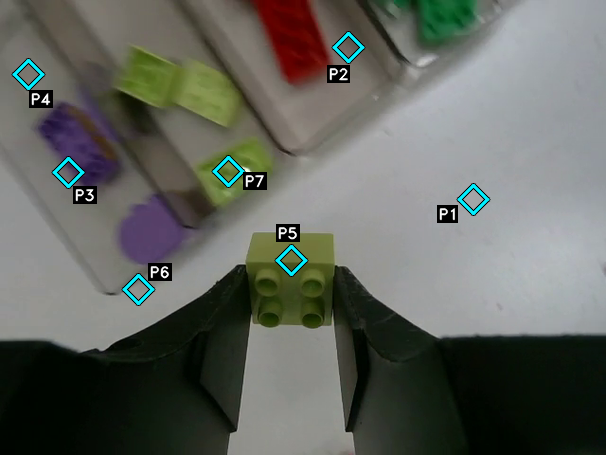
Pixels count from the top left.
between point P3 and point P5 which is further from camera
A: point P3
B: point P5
A: point P3
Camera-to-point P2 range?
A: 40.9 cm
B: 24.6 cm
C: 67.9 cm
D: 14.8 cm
B: 24.6 cm
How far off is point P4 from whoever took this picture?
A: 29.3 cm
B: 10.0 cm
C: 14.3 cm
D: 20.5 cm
A: 29.3 cm
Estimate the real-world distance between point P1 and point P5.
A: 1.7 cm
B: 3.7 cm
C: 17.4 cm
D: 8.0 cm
C: 17.4 cm
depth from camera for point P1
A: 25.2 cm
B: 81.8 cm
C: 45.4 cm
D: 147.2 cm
A: 25.2 cm
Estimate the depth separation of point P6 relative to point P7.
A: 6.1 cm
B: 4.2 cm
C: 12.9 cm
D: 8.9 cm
A: 6.1 cm
